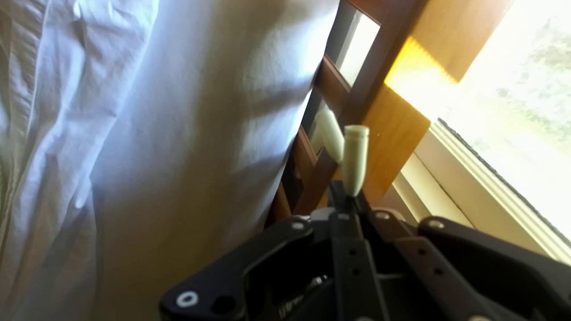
Along the viewing direction, how far away is point 270,244 (centimeters)? Roughly is fine.
Measured from the camera, point 270,244 is 11 centimetres away.
What is the true 3D distance from point 434,109 to point 424,72 (centimeters)? Roughly is fine.
Between point 434,109 and point 424,72, the distance is 4 centimetres.
Find the distance between point 420,162 and the camera. [centimeters] Roughly is fine.
Seen from the camera, point 420,162 lies at a depth of 44 centimetres.
If I'm looking through this camera, how far away is point 339,197 (centimeters)? Roughly is fine.
Relative to the camera, point 339,197 sits at a depth of 15 centimetres.
Work out how far point 389,116 is from the camera's viewpoint. [centimeters] Roughly is fine.
The distance from the camera to point 389,116 comes out to 26 centimetres.
What is the true 3D distance from point 382,220 to point 339,197 (centimeters)? Roughly is fine.
The distance of point 382,220 from point 339,197 is about 3 centimetres.
